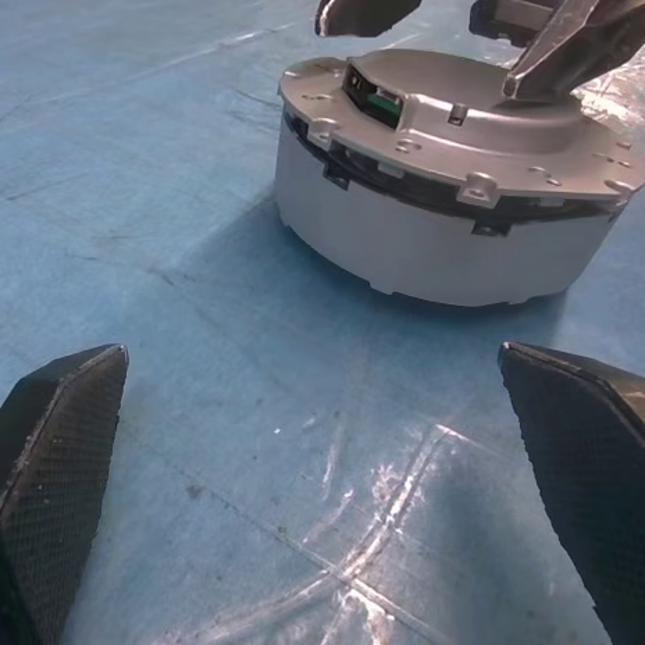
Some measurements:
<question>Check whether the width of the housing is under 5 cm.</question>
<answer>no</answer>
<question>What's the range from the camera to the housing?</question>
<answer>12 cm</answer>
